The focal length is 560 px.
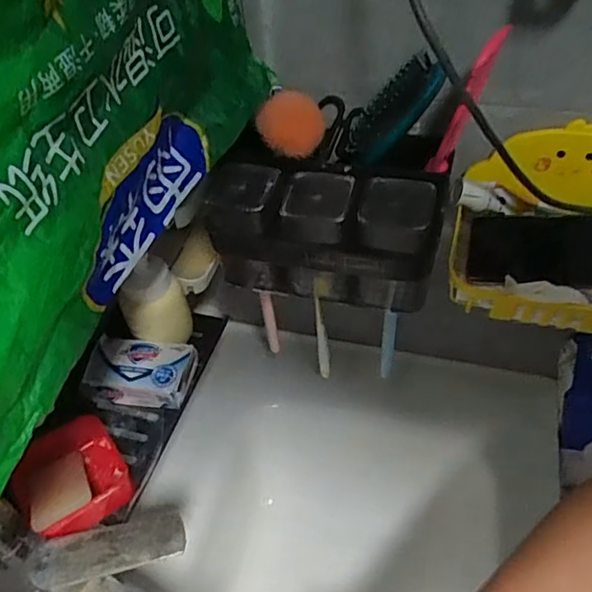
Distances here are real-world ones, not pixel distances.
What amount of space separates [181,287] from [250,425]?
246 mm

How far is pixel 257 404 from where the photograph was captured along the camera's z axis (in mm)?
749

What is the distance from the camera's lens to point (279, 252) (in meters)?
0.527

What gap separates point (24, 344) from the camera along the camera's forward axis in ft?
0.861

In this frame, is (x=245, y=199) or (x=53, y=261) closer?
(x=53, y=261)

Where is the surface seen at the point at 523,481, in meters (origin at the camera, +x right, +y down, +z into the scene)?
(0.281, 0.228, 0.692)

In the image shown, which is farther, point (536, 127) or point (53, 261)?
point (536, 127)

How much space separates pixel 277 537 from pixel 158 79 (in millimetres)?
576

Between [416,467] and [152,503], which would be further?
[416,467]

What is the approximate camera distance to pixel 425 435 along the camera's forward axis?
725mm

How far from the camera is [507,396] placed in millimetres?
716

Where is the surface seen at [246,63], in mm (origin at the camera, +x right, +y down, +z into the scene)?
(-41, -193, 465)

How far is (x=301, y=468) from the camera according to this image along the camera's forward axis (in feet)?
2.422

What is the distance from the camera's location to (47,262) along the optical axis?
0.276 metres

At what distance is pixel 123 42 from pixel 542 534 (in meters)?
0.440

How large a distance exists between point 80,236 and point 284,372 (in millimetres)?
508

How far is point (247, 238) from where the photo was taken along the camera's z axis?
0.523m

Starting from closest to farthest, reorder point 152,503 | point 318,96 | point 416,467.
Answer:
point 318,96 → point 152,503 → point 416,467

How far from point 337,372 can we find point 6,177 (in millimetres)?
566

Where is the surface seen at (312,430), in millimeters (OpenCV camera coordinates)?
(22, 179, 744)

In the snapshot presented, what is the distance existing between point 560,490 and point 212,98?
0.614m

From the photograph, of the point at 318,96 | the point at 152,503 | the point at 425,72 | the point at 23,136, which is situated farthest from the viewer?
the point at 152,503

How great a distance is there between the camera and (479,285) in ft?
1.710
